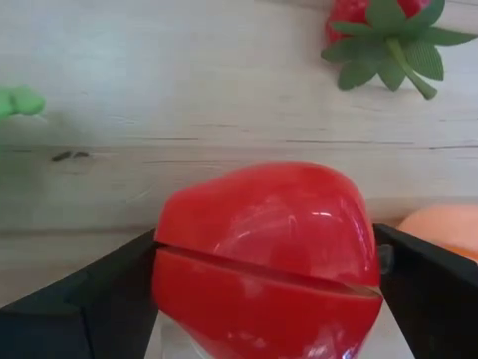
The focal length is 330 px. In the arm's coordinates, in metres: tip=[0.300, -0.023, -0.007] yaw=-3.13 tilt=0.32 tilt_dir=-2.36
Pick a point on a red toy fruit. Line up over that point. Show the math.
Red toy fruit: pixel (267, 253)
Going straight down, the gripper lands at: (270, 237)
Gap right in the picture ≈ -0.012 m
Gap up in the picture ≈ 0.007 m (as if seen from straight overhead; perspective puts the point's pixel below the landing spot)
Picture right, in the arm's axes = (cos(yaw), sin(yaw)) = (cos(-3.13), sin(-3.13)) = (-1.000, -0.012)
Picture up, in the arm's axes = (-sin(yaw), cos(yaw)) = (0.012, -1.000)
Move = gap right × picture right + gap up × picture up = -0.012 × (-1.000, -0.012) + 0.007 × (0.012, -1.000) = (0.012, -0.007) m
New position = tip + move = (0.300, -0.023) + (0.012, -0.007) = (0.312, -0.030) m
Distance to move = √(0.012² + (-0.007)²) = 0.014 m
Already lined up (within 0.02 m)? 0.014 < 0.02, so yes
